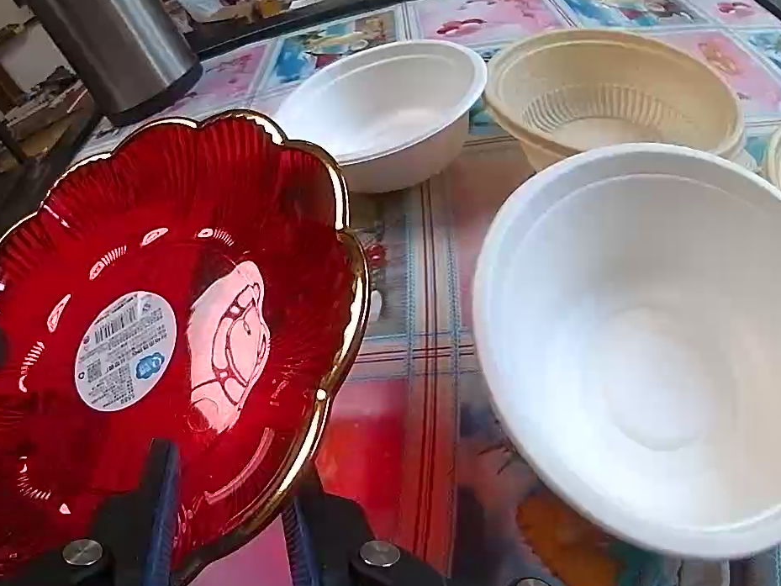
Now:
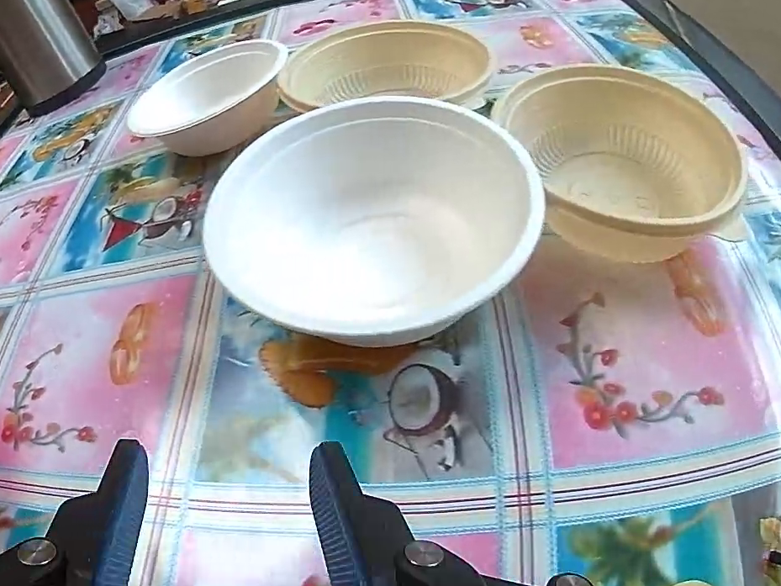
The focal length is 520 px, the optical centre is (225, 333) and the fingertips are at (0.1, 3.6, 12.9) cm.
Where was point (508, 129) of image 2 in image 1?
out of view
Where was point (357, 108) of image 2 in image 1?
[632, 156]
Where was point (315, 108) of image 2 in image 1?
[557, 145]
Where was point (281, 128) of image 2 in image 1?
[540, 176]
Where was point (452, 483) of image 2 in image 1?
out of view
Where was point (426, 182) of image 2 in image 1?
[707, 268]
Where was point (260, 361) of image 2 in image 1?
[517, 529]
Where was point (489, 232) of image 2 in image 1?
out of view
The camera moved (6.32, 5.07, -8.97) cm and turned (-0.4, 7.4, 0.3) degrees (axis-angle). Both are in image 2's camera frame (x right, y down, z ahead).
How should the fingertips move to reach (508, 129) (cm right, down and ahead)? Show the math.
Match in image 1: out of view, so can't triangulate
Depth ≈ 22.6 cm
Right of the camera ≈ 14.7 cm
Down from the camera ≈ -10.6 cm
From the fingertips = (right, down, depth) − fingertips = (14.7, -10.6, 22.6) − (0.1, 3.6, 12.9) = (14.6, -14.2, 9.7) cm
Between the fingers? no
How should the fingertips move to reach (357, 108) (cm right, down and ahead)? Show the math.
Match in image 1: (632, 156)
Lens distortion: too large to triangulate
Depth ≈ 24.9 cm
Right of the camera ≈ 6.9 cm
Down from the camera ≈ -11.9 cm
From the fingertips = (right, down, depth) − fingertips = (6.9, -11.9, 24.9) − (0.1, 3.6, 12.9) = (6.8, -15.5, 12.0) cm
Between the fingers? no
